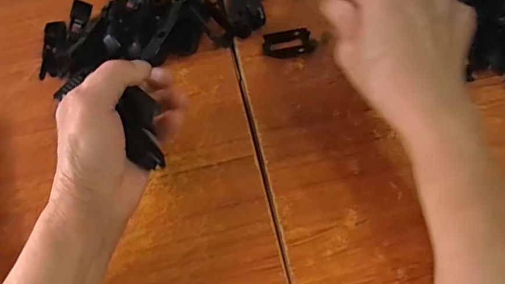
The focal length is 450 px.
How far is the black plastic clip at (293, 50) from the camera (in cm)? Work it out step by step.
Endpoints: (262, 51), (316, 42)
Actual size ~ 5.2 cm
Size in pixels = sqrt((316 - 262)**2 + (51 - 42)**2) = 55 px
Depth = focal length * actual size / size in pixels = 450 * 5.2 / 55 = 42.5 cm
